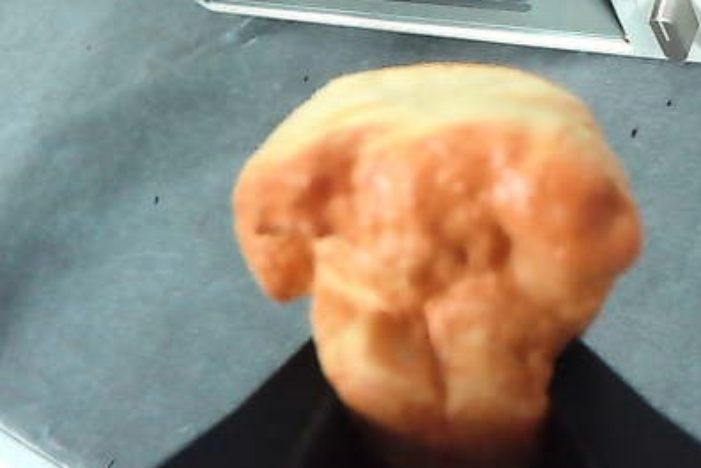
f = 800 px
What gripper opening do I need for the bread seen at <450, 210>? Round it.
Around 4 centimetres

